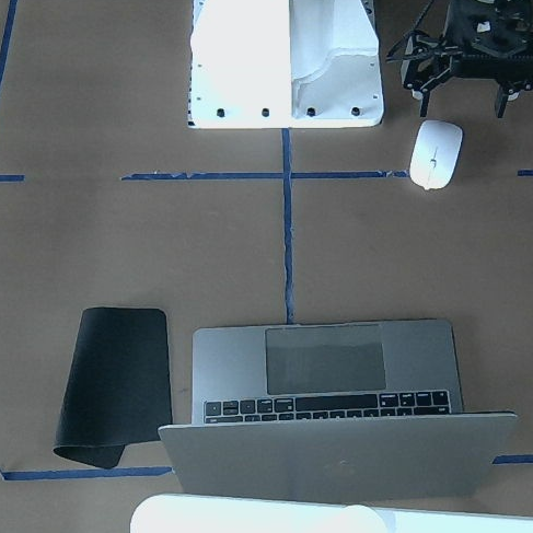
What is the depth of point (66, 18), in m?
1.09
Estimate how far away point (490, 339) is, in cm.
91.3
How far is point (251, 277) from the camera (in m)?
0.93
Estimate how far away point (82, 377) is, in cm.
84.6
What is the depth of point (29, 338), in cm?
88.3
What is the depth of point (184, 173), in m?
0.99
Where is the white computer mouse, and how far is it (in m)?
(438, 145), 1.001 m
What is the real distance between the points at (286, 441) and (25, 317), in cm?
42.4
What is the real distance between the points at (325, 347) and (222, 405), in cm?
13.7
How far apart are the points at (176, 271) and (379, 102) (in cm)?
37.1
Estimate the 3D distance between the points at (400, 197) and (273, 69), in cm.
25.0
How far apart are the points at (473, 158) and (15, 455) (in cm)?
68.1
